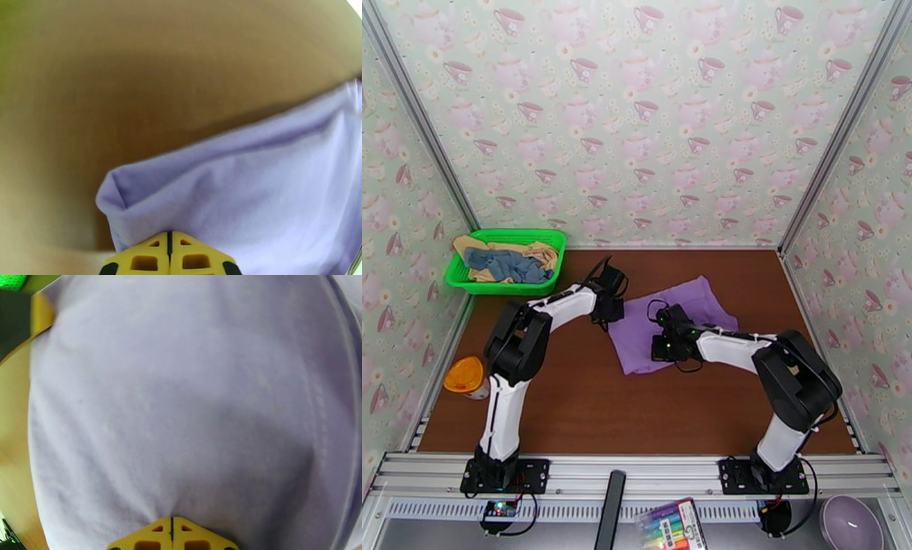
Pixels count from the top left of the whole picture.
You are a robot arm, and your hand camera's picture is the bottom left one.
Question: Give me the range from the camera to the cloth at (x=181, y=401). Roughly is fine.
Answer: About 9 centimeters from the camera.

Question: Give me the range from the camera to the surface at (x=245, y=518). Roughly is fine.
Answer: About 8 centimeters from the camera.

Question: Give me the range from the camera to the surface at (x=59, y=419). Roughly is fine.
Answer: About 12 centimeters from the camera.

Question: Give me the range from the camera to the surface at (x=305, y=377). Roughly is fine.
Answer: About 7 centimeters from the camera.

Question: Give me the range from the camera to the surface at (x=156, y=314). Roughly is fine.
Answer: About 9 centimeters from the camera.

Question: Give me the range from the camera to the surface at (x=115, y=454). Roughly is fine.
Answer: About 10 centimeters from the camera.

